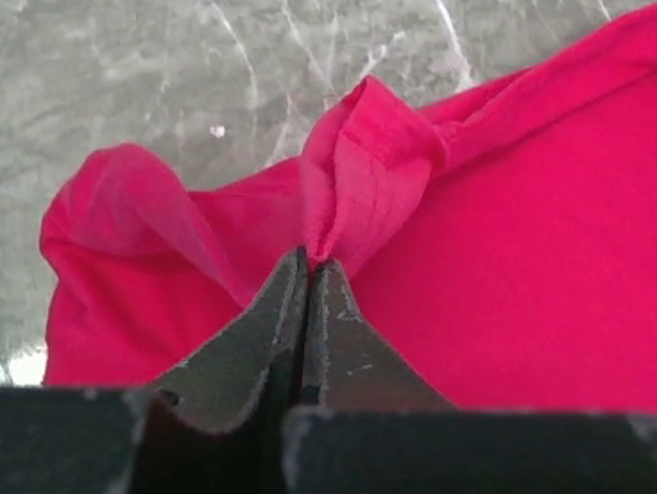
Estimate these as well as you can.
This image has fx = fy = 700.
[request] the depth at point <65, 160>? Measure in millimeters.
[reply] 336
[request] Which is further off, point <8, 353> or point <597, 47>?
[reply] point <597, 47>
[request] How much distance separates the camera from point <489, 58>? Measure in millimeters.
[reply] 400
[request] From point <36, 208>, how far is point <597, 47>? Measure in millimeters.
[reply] 308
